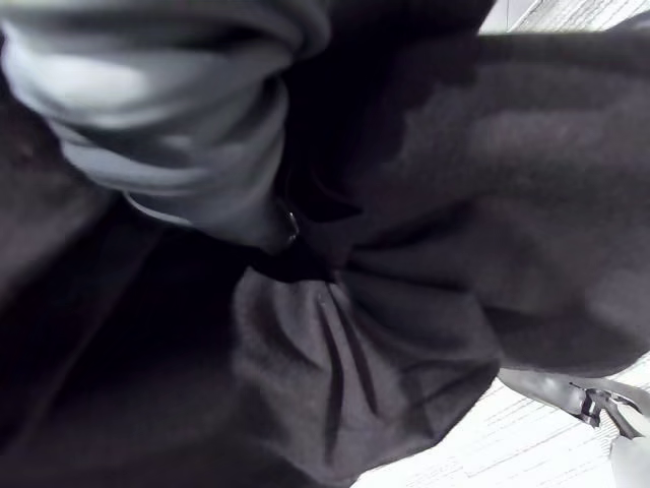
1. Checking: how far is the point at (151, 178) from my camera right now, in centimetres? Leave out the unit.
6.8
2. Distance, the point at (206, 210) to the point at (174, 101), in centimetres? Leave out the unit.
2.5
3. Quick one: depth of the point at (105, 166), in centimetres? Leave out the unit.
6.7
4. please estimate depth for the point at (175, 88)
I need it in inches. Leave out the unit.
2.4
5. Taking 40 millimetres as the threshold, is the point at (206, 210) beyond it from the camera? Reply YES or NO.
YES
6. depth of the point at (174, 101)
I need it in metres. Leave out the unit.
0.061
